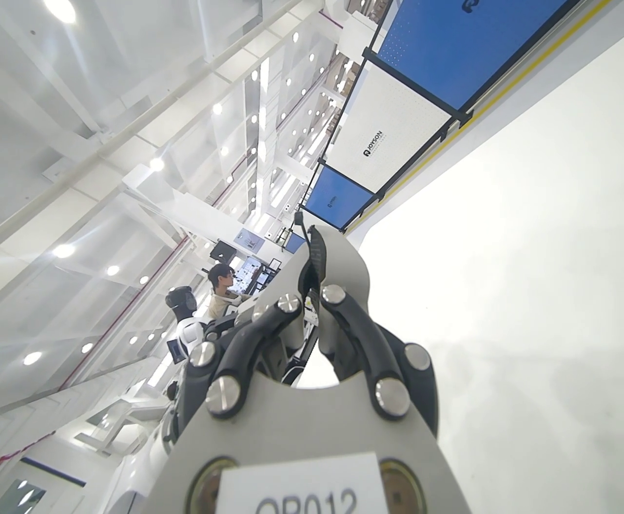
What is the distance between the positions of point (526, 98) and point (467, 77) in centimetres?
35.3

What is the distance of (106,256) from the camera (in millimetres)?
3633

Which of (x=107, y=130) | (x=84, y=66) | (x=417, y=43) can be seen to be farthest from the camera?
(x=107, y=130)

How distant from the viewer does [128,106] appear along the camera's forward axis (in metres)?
2.949

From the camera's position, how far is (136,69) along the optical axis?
2.801 meters

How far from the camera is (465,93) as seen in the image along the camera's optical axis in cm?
131.7

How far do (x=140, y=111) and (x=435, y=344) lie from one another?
176.39 inches

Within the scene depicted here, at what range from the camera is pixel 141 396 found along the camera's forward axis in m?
4.263

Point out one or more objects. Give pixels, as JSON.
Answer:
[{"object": "thin black zip tie", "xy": [302, 226]}]

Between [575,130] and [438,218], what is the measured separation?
18.6cm

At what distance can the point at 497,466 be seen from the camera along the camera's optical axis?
0.499 feet

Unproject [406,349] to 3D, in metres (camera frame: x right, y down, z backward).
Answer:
(0.026, 0.036, -0.072)

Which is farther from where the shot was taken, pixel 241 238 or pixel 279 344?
pixel 241 238

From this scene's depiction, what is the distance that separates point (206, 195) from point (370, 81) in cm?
443.5

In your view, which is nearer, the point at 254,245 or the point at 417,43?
the point at 417,43

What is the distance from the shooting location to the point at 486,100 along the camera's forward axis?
1.334m

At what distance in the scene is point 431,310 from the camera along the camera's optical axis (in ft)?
0.945

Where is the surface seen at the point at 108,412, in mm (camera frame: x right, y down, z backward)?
(-4092, 3205, -4019)
